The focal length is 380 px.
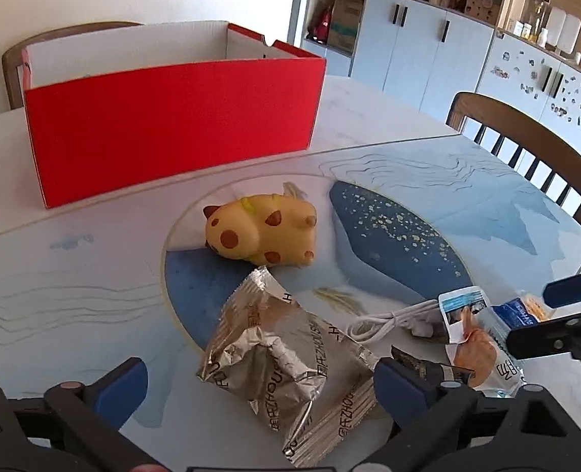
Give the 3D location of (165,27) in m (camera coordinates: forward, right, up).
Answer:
(0.421, -0.154, 0.274)

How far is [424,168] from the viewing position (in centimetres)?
44.8

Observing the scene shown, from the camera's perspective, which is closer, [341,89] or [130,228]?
[130,228]

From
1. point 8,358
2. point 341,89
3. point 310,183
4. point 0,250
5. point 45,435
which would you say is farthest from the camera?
point 341,89

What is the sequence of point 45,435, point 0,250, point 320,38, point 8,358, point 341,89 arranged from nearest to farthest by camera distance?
point 45,435 → point 8,358 → point 0,250 → point 341,89 → point 320,38

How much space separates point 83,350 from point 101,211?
13.4 cm

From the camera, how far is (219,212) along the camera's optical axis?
24.5 centimetres

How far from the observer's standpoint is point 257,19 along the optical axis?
1208 millimetres

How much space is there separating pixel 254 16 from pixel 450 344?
1.31m

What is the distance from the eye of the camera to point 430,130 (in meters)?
0.57

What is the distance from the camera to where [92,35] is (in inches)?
14.49

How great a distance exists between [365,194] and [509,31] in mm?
2069

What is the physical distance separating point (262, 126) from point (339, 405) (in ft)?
0.90

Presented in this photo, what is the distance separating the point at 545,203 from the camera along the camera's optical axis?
0.47 meters

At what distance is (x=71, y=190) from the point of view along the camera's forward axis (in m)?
0.28

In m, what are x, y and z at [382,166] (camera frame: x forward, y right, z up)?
(0.426, 0.107, 0.081)

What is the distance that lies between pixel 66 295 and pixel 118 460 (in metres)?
0.19

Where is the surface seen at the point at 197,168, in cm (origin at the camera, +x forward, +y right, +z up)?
(35.0, -8.7, 6.5)

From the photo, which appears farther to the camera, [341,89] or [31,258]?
[341,89]

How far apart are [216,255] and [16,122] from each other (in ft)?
1.25

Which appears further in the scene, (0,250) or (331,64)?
(331,64)

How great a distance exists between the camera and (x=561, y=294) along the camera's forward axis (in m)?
0.21

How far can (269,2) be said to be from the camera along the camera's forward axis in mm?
1187
